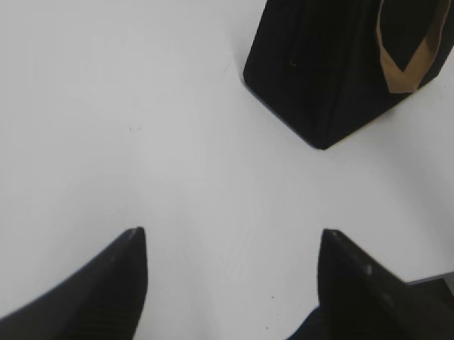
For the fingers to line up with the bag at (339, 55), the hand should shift 108 millimetres right.
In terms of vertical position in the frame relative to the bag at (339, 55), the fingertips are further down.
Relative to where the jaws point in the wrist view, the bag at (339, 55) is 34 millimetres up.
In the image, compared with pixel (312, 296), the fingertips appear higher.
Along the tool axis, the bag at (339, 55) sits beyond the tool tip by 276 millimetres.
